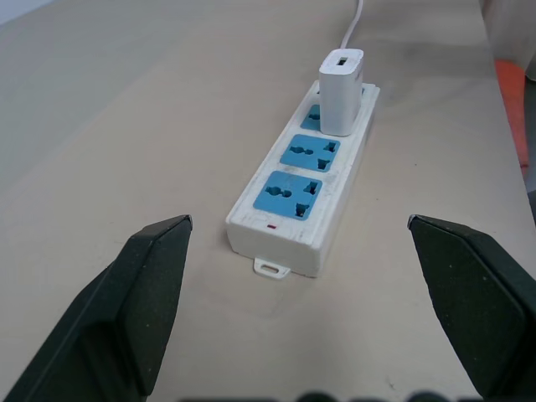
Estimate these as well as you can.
What's the overall length of the white charger at column 341, row 69, in mm?
=> 57 millimetres
